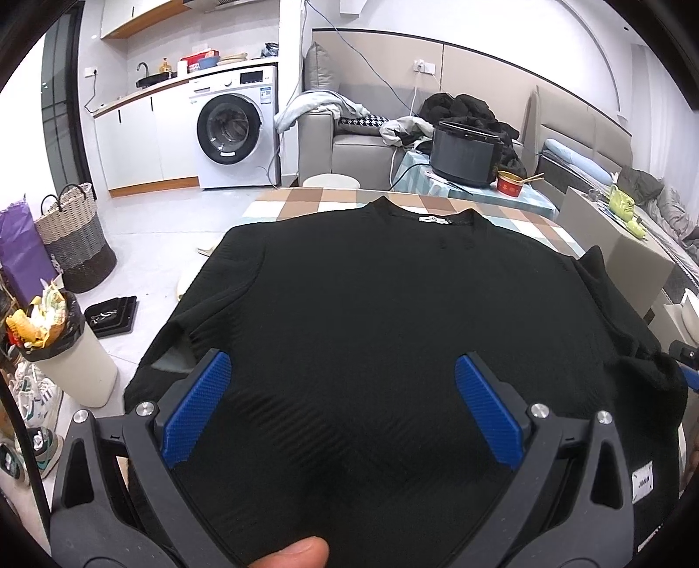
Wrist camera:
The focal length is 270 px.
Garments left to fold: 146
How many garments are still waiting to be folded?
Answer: There are 146 garments left to fold.
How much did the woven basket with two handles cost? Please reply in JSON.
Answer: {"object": "woven basket", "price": null, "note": "The price can't be told from the photo."}
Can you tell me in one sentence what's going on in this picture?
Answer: A gripper with blue pads is held over a black garment spread on a table in a lived-in home, with a sofa, kitchen counter and household items behind it.
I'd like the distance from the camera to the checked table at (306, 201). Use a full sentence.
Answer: The depth of the checked table at (306, 201) is 555 mm.
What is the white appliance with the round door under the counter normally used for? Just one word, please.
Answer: Laundry
